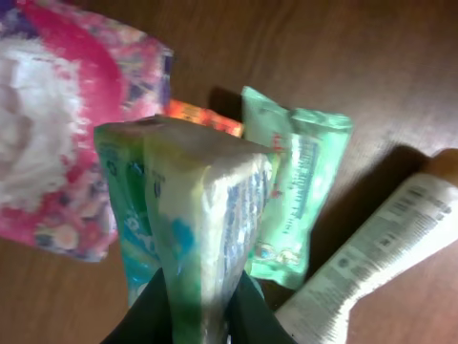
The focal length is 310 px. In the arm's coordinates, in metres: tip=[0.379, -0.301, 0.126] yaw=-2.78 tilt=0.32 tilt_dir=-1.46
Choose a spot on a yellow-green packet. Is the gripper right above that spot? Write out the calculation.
Yellow-green packet: at (192, 191)
Where the gripper would land: (197, 284)
Gap right in the picture: about -0.003 m
Gap up in the picture: about 0.034 m
Picture right, in the arm's axes = (cos(yaw), sin(yaw)) = (cos(-2.78), sin(-2.78)) = (-0.935, -0.354)
Picture up, in the arm's axes = (-sin(yaw), cos(yaw)) = (0.354, -0.935)
Move = gap right * picture right + gap up * picture up = -0.003 * (-0.935, -0.354) + 0.034 * (0.354, -0.935) = (0.015, -0.031) m
Target = tip + move = (0.379, -0.301) + (0.015, -0.031) = (0.394, -0.332) m
Distance to move = sqrt(0.015^2 + (-0.031)^2) = 0.034 m
Lined up (within 0.02 m)? 0.034 >= 0.02, so no
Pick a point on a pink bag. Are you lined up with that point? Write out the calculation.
Pink bag: at (0, 124)
Where the gripper would land: (197, 284)
Gap right in the picture: about -0.094 m
Gap up in the picture: about 0.049 m
Picture right, in the arm's axes = (cos(yaw), sin(yaw)) = (cos(-2.78), sin(-2.78)) = (-0.935, -0.354)
Picture up, in the arm's axes = (-sin(yaw), cos(yaw)) = (0.354, -0.935)
Move = gap right * picture right + gap up * picture up = -0.094 * (-0.935, -0.354) + 0.049 * (0.354, -0.935) = (0.105, -0.013) m
Target = tip + move = (0.379, -0.301) + (0.105, -0.013) = (0.484, -0.314) m
Distance to move = sqrt(0.105^2 + (-0.013)^2) = 0.106 m
Lined up (within 0.02 m)? 0.106 >= 0.02, so no
